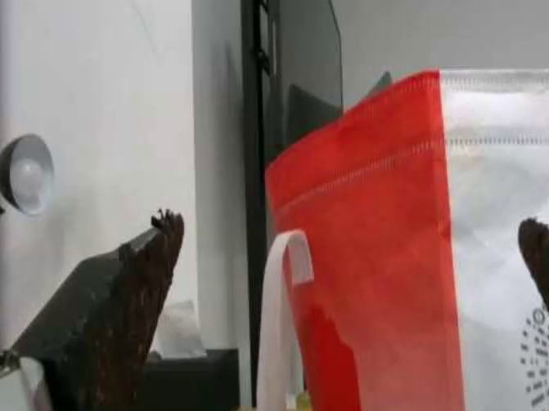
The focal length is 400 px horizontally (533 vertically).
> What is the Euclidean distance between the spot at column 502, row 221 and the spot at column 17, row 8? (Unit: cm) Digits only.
126.2
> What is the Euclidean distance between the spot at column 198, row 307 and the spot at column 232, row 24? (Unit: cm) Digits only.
61.1
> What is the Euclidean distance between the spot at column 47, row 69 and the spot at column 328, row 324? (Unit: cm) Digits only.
108.4
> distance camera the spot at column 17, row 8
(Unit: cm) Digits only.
110.1
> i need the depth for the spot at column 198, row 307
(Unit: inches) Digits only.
36.0
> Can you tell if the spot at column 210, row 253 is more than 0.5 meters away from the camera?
yes
